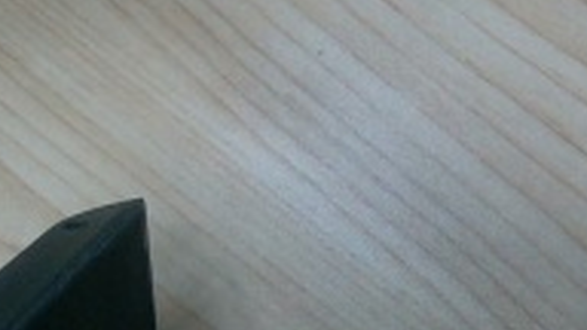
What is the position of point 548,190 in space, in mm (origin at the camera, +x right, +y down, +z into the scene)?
(43, 4, 109)

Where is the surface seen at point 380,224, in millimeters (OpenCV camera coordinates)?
(15, 10, 108)

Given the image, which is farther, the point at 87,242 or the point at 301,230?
the point at 301,230

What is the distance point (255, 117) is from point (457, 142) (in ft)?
0.119

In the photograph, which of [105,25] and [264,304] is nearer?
[264,304]

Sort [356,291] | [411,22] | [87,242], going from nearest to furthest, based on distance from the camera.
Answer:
[87,242], [356,291], [411,22]

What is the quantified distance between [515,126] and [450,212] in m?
0.021

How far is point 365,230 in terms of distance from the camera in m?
0.108

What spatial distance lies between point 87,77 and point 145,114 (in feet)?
0.049

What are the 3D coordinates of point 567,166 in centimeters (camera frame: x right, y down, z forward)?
(4.7, 0.0, 11.1)

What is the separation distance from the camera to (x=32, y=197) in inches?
4.60

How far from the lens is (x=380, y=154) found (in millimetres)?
115

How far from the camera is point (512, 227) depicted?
106 mm

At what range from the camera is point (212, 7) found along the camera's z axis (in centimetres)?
13.6

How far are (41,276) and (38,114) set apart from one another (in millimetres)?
64

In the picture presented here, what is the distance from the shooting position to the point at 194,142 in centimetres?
12.0

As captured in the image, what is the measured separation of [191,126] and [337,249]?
3.6 centimetres

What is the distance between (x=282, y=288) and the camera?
104mm

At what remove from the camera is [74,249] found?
0.244 feet

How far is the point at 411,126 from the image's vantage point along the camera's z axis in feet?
0.386

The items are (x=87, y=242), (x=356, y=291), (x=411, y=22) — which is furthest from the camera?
(x=411, y=22)

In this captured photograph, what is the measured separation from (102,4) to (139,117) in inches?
1.18

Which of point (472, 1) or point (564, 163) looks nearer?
point (564, 163)
